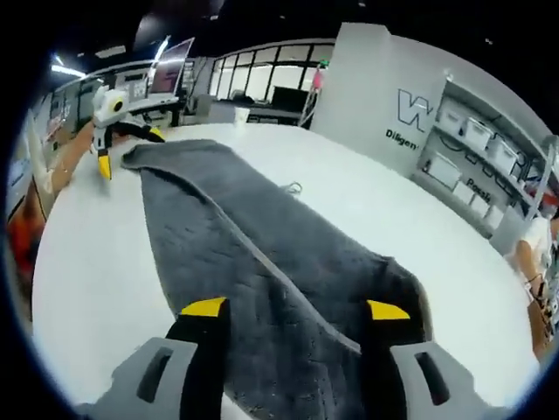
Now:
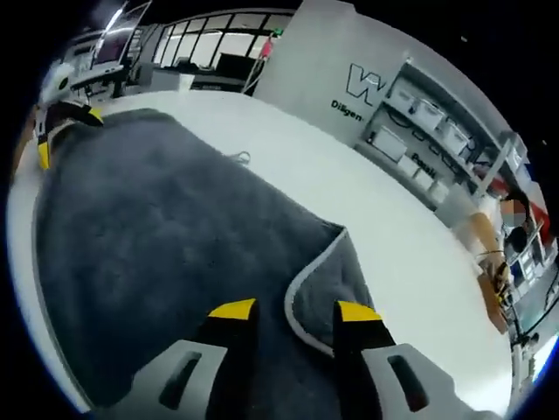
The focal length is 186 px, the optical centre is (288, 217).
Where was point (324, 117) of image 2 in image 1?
[379, 148]
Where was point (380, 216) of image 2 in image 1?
[430, 246]
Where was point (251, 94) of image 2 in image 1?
[307, 127]
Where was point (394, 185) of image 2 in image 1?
[448, 214]
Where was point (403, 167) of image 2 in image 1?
[459, 194]
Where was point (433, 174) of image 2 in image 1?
[488, 199]
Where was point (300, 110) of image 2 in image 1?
[357, 142]
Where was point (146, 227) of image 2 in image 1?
[196, 240]
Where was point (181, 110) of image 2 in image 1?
[238, 143]
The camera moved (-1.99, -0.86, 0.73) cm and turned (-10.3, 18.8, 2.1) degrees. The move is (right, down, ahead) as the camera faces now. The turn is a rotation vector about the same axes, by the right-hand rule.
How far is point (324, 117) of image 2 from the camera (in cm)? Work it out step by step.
Match in image 1: (379, 148)
Lens distortion: too large to triangulate
Depth ≈ 227.3 cm
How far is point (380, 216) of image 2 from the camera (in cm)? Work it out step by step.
Match in image 1: (430, 246)
Lens distortion: too large to triangulate
Depth ≈ 37.9 cm
